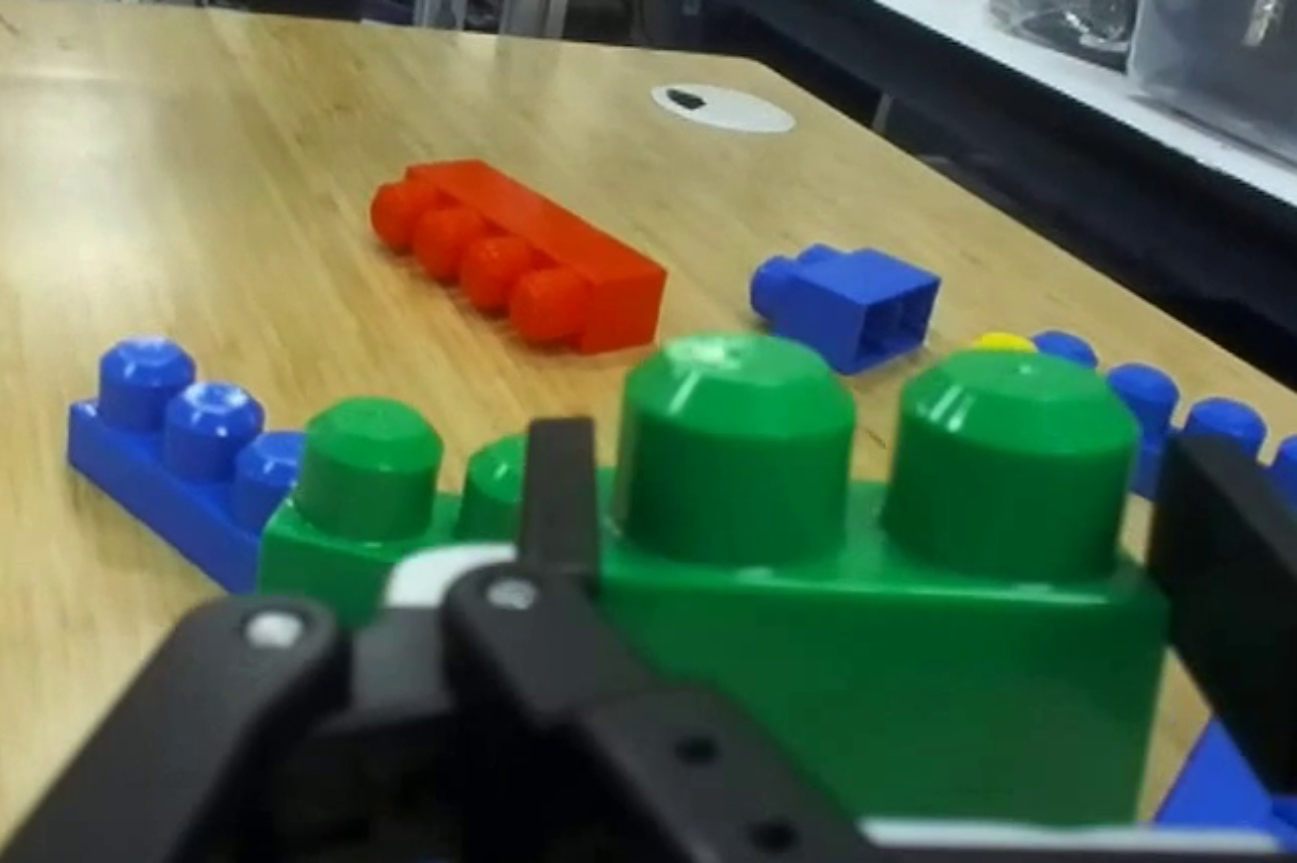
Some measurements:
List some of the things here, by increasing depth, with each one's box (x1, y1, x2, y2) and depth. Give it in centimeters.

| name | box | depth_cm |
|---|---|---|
| blue toy block | [67, 337, 303, 593] | 39.2 |
| blue toy block | [1107, 363, 1180, 500] | 53.7 |
| red toy block | [369, 159, 666, 353] | 56.8 |
| blue toy block | [750, 246, 940, 375] | 57.6 |

